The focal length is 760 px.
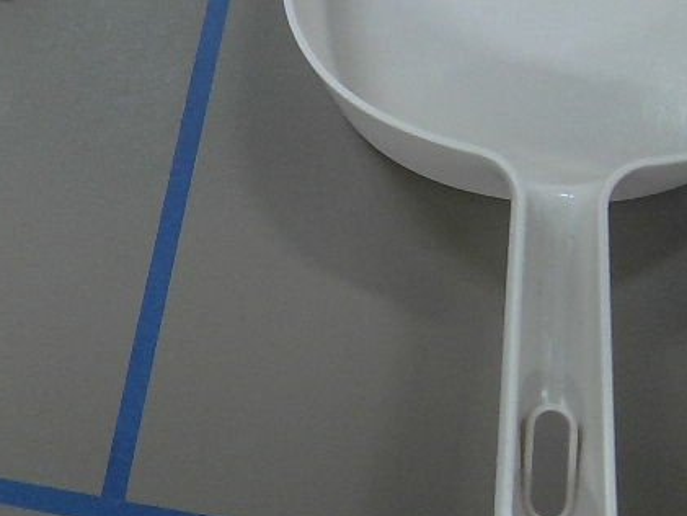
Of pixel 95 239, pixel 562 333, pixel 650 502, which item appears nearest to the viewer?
pixel 562 333

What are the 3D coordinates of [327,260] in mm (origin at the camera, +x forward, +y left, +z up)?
(317, 7, -1)

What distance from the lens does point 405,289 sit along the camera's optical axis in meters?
0.310

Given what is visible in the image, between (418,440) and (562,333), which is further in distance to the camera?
(418,440)

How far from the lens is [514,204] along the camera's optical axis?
0.807 feet

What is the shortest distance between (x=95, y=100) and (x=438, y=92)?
15.4cm

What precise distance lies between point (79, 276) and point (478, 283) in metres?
0.169

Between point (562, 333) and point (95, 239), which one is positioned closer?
point (562, 333)

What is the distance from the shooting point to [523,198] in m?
0.247

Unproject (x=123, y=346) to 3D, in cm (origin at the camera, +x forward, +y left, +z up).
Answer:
(31.7, 9.2, -3.7)

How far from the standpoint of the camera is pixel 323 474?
0.295 meters

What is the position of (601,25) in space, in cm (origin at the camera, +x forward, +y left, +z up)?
(32.9, -11.1, 10.0)

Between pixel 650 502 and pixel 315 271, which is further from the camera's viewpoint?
pixel 315 271

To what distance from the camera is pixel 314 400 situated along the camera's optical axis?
30.3 cm

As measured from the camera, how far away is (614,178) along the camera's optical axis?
247 mm

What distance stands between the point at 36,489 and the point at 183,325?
88 millimetres

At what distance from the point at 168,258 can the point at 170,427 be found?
2.78 inches

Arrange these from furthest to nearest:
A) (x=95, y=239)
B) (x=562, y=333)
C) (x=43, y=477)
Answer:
(x=95, y=239) > (x=43, y=477) > (x=562, y=333)

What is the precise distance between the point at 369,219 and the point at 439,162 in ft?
0.172

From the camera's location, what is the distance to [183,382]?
0.310 meters

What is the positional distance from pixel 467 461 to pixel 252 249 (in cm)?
12.4

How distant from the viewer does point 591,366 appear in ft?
0.739

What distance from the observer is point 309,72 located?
1.114 feet
